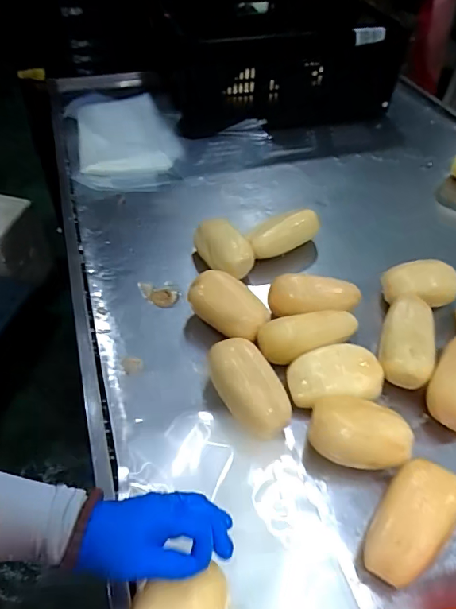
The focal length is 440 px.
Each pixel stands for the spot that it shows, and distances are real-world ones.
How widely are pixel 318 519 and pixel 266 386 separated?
0.544ft

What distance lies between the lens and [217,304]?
693mm

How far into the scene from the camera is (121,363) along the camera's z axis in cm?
67.0

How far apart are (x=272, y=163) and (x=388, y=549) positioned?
88.3cm

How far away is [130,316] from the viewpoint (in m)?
0.740

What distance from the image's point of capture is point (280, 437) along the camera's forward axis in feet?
1.913

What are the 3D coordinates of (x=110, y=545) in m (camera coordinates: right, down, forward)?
(-0.098, 0.203, 0.372)

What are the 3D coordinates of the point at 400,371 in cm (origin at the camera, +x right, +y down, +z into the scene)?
(24.4, 9.5, 62.4)

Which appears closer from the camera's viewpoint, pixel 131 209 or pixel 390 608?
pixel 390 608

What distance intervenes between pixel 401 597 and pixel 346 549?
0.231 feet

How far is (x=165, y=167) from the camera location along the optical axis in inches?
42.01

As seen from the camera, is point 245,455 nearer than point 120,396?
Yes

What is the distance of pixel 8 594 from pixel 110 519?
1.008 meters

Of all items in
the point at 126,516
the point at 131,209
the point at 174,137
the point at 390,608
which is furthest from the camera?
the point at 174,137

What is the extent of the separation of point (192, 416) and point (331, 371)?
0.199 meters

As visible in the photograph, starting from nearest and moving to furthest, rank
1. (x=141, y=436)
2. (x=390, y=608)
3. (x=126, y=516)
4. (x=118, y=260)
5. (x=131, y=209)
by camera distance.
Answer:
1. (x=126, y=516)
2. (x=390, y=608)
3. (x=141, y=436)
4. (x=118, y=260)
5. (x=131, y=209)

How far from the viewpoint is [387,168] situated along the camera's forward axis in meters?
1.098

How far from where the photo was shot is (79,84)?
59.69 inches

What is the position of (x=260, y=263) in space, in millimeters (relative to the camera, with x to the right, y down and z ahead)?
(62, -77, 828)

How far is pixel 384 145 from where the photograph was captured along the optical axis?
1211 mm

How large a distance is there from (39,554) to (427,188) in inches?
41.48

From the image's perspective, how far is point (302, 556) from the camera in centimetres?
48.1

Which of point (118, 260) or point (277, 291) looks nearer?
point (277, 291)
